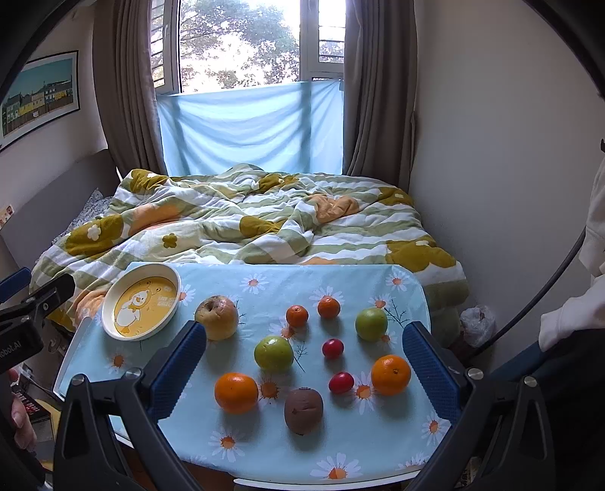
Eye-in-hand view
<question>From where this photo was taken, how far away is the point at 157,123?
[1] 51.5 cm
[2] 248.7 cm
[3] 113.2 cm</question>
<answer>[3]</answer>
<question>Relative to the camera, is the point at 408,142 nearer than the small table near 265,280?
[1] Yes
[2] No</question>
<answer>[2]</answer>
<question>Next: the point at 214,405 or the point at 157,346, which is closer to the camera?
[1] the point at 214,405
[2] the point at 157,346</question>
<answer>[1]</answer>
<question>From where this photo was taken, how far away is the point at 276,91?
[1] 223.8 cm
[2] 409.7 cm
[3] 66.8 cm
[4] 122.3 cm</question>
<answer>[4]</answer>
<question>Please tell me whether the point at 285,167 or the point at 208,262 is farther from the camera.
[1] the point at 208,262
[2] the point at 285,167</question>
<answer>[2]</answer>
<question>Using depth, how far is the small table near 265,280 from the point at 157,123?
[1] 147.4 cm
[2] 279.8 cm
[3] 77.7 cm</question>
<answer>[1]</answer>
